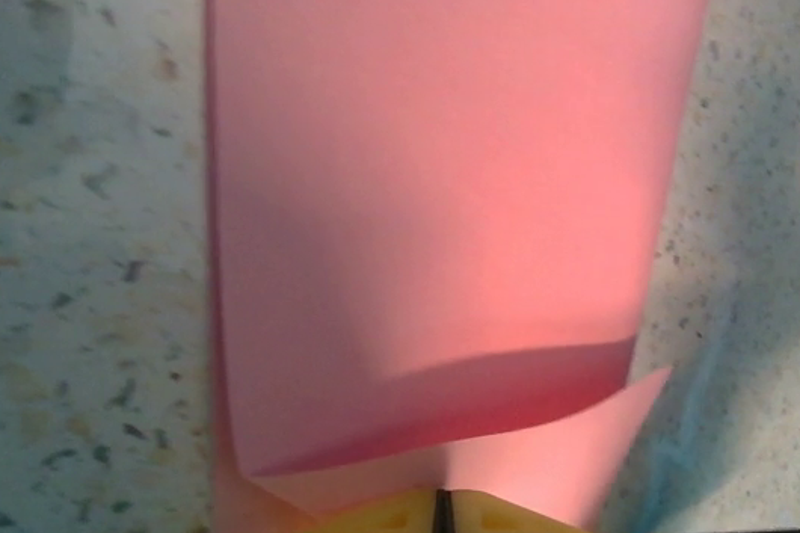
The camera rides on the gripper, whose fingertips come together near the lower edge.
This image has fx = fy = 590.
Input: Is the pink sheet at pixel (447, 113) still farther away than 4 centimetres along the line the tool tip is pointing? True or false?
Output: false
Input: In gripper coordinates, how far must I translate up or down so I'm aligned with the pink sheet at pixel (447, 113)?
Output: up: 5.8 centimetres
